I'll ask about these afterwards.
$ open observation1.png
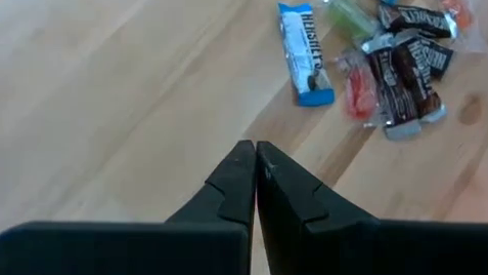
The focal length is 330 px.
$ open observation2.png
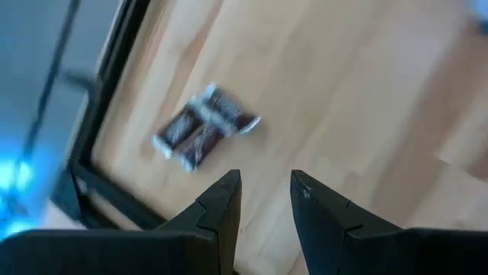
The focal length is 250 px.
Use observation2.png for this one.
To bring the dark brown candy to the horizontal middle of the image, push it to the right.
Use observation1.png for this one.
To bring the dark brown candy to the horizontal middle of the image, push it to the left.
